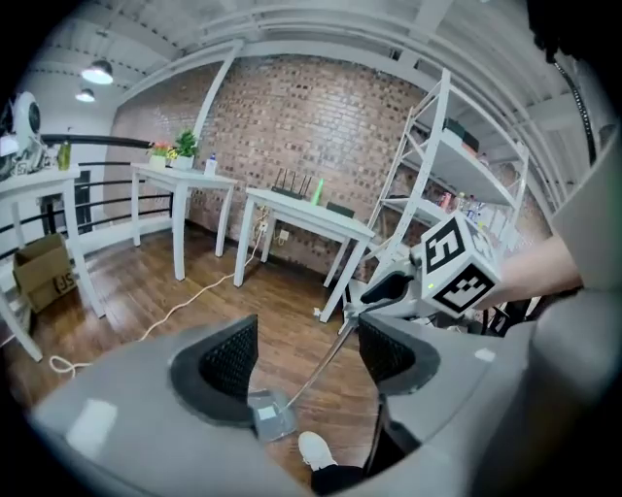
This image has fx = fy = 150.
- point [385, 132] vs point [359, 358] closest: Point [359, 358].
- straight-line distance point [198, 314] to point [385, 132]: 82 inches.
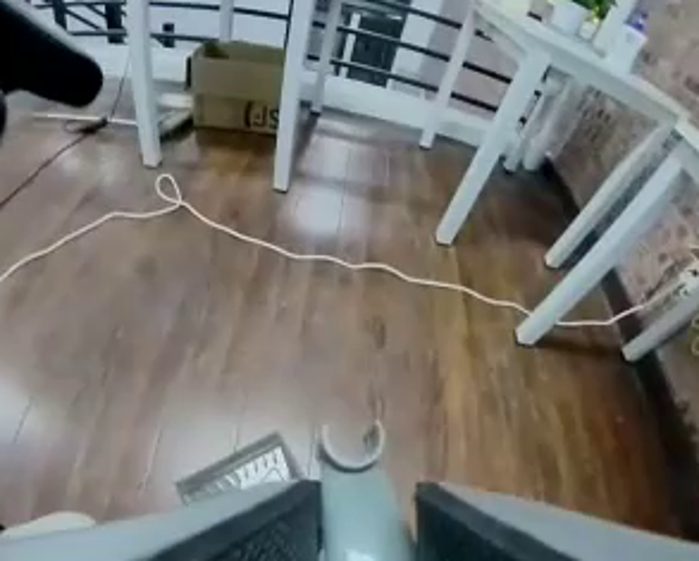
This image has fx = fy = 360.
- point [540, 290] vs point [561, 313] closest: Point [561, 313].
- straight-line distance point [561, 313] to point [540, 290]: 15 inches.
